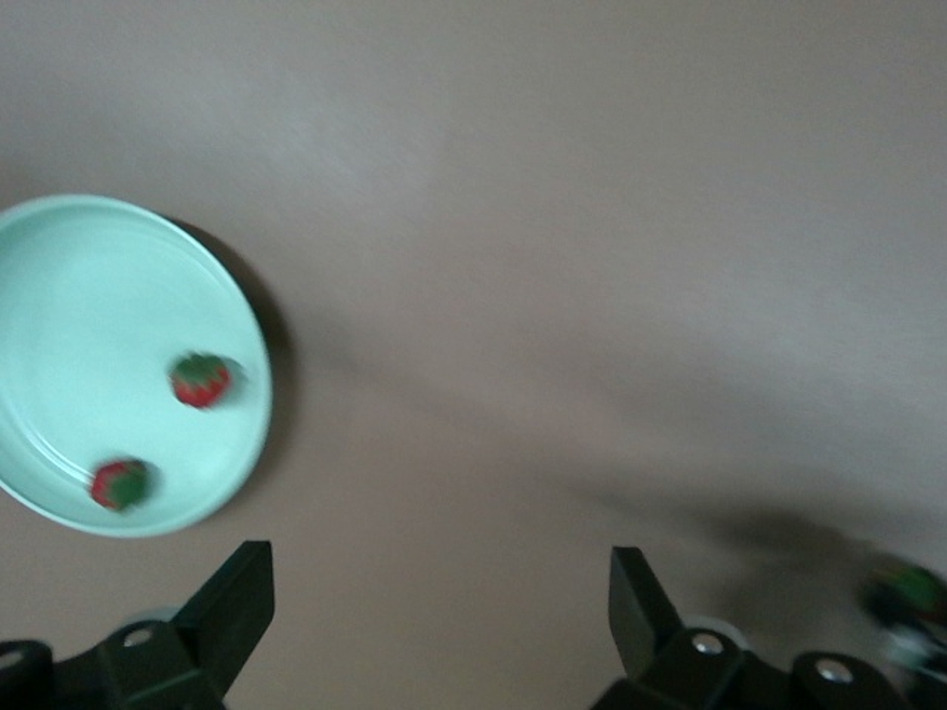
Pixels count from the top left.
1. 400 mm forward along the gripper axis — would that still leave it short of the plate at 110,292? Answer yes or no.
No
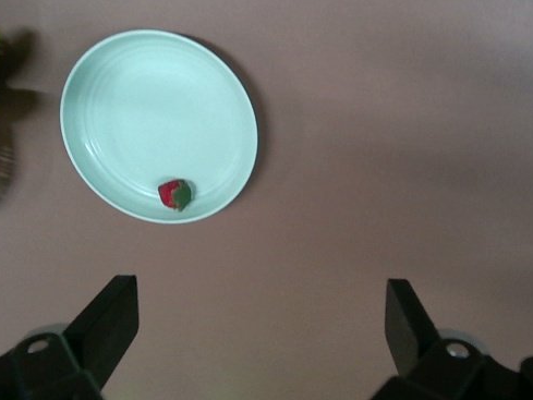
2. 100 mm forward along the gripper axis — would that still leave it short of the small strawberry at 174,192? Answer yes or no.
Yes
